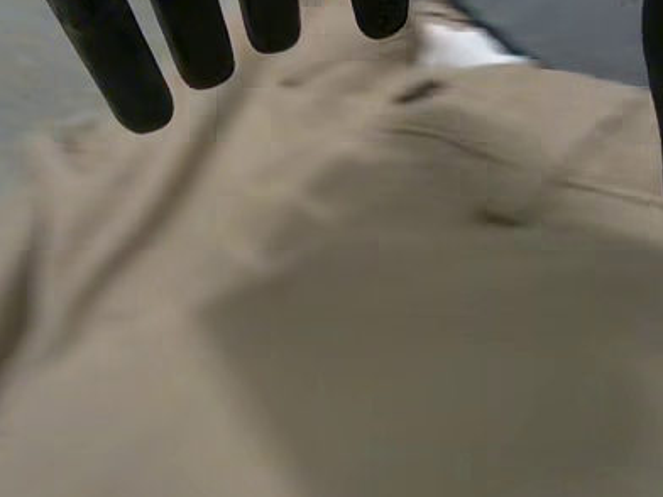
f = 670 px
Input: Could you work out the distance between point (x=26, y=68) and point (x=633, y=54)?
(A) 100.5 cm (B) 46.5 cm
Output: B
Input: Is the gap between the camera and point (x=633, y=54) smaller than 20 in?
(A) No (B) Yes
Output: B
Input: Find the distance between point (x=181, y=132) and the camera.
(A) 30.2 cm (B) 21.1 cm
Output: A
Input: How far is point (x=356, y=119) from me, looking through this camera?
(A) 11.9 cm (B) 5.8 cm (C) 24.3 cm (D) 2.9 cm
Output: C
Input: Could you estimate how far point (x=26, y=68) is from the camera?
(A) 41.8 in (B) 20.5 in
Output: B
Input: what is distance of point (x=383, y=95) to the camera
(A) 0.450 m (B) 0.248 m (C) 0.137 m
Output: B
